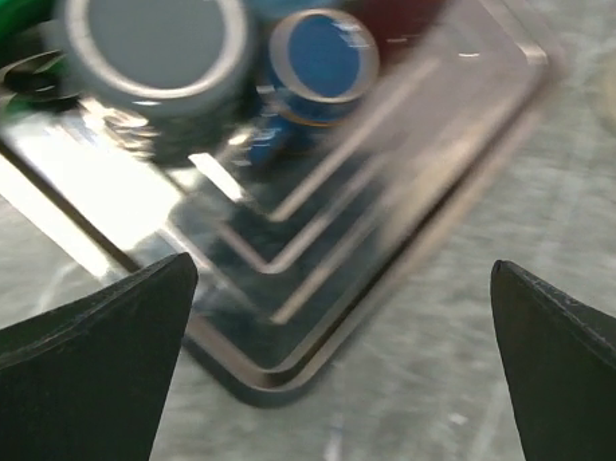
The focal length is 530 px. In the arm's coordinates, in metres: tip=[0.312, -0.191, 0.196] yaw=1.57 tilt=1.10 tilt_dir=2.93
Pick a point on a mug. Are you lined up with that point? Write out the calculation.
Mug: at (324, 56)
Where the gripper would land, going straight down: (240, 284)
Error right in the picture ≈ 0.021 m
Error up in the picture ≈ 0.110 m
Picture right, in the arm's axes = (cos(yaw), sin(yaw)) = (cos(1.57), sin(1.57)) = (0.001, 1.000)
Picture up, in the arm's axes = (-sin(yaw), cos(yaw)) = (-1.000, 0.001)
Move = error right × picture right + error up × picture up = 0.021 × (0.001, 1.000) + 0.110 × (-1.000, 0.001) = (-0.110, 0.021) m
Goal = tip + move = (0.312, -0.191) + (-0.110, 0.021) = (0.202, -0.170) m
Length of the move = √((-0.110)² + 0.021²) = 0.112 m
Lined up (within 0.02 m)? 0.112 ≥ 0.02, so no
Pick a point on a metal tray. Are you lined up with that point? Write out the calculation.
Metal tray: at (299, 247)
Where the gripper would land, going straight down: (240, 284)
Error right in the picture ≈ 0.035 m
Error up in the picture ≈ 0.023 m
Picture right, in the arm's axes = (cos(yaw), sin(yaw)) = (cos(1.57), sin(1.57)) = (0.001, 1.000)
Picture up, in the arm's axes = (-sin(yaw), cos(yaw)) = (-1.000, 0.001)
Move = error right × picture right + error up × picture up = 0.035 × (0.001, 1.000) + 0.023 × (-1.000, 0.001) = (-0.023, 0.035) m
Goal = tip + move = (0.312, -0.191) + (-0.023, 0.035) = (0.289, -0.156) m
Length of the move = √((-0.023)² + 0.035²) = 0.042 m
Lined up (within 0.02 m)? 0.042 ≥ 0.02, so no
